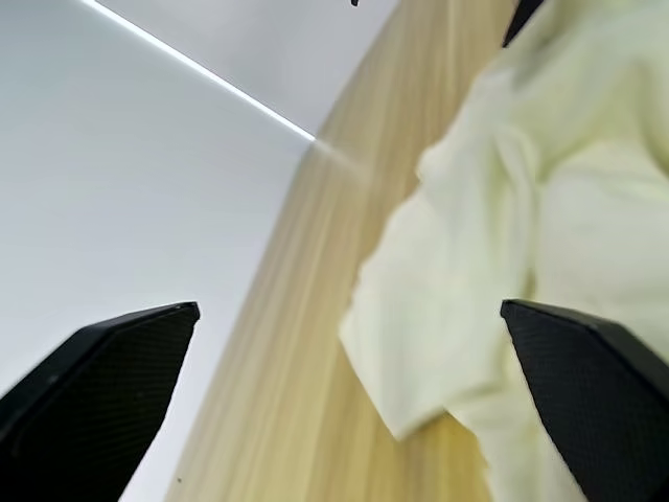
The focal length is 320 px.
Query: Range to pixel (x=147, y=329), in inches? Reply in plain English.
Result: From the viewpoint of this photo, pixel (x=147, y=329) is 3 in away.
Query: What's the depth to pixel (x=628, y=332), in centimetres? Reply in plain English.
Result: Pixel (x=628, y=332) has a depth from the camera of 6 cm.
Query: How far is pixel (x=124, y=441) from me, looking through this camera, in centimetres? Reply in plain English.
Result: The distance from the camera to pixel (x=124, y=441) is 7 cm.
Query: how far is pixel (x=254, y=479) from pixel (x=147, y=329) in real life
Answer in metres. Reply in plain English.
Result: The 3D distance between pixel (x=147, y=329) and pixel (x=254, y=479) comes to 0.32 m.
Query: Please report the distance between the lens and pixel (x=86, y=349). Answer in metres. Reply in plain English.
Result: Pixel (x=86, y=349) appears at a camera distance of 0.06 m.
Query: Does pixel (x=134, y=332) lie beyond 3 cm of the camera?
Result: yes
